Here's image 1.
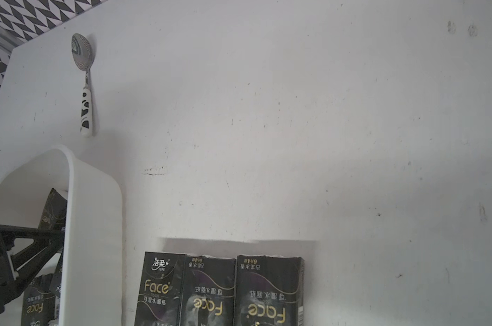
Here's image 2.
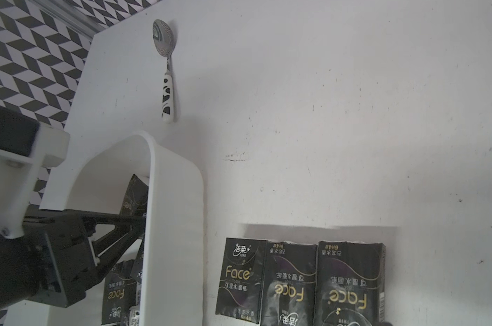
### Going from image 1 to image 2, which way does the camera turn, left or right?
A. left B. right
A. left

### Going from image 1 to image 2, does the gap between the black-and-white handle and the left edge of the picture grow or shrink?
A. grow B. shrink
A. grow

